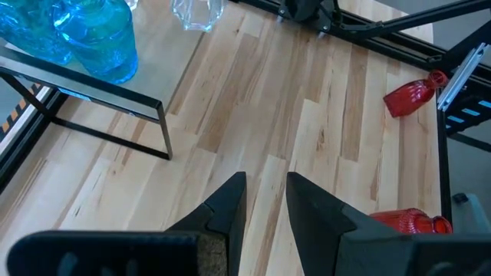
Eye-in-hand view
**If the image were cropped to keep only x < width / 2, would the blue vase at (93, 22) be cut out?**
No

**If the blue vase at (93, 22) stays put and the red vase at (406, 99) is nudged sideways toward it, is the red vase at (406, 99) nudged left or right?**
Left

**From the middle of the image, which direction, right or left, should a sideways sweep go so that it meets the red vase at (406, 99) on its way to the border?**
Right

